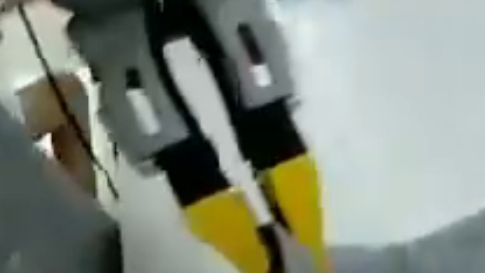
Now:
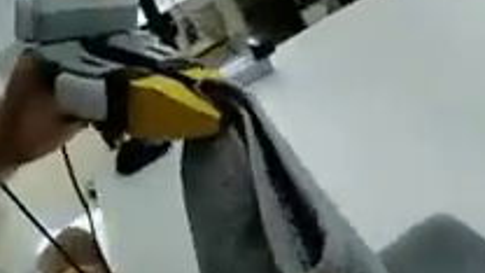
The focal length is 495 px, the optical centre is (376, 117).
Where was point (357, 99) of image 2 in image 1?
[439, 46]
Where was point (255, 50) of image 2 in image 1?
out of view
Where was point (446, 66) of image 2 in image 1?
out of view
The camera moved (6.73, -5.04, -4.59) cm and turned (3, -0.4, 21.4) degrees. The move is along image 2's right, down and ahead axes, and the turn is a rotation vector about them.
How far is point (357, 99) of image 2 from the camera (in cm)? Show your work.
Same point in image 1: (439, 46)
Lens distortion: small
With the camera's turn undone = (439, 46) rotated by (-3, 0.4, -21.4) degrees = (417, 53)
Parallax in x = 417 - 357 = 60 px
Pixels from centre = 417 - 376 = 41 px
Depth = (focal length * move right - pixels from centre * move ahead) / parallax = (495 * 6.73 - 41 * (-4.59)) / 60 = (3331.35 - (-188.19)) / 60 = 3519.54 / 60 = 58.7 cm
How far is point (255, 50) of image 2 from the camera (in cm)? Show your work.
Same point in image 1: out of view, so can't triangulate
Estimated depth: about 76.8 cm
